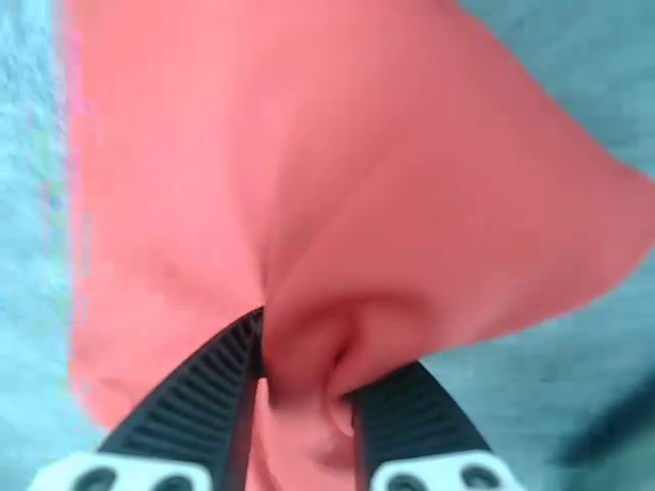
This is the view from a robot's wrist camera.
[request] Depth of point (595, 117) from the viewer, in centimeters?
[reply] It's about 13.5 centimeters away.
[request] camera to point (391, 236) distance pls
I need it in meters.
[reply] Its depth is about 0.139 meters.
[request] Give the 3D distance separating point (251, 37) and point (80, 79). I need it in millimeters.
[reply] approx 51 millimeters
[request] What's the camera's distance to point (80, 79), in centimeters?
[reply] Estimated at 12.8 centimeters.
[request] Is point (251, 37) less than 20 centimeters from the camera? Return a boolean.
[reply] true
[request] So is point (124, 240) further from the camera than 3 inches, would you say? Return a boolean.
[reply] true
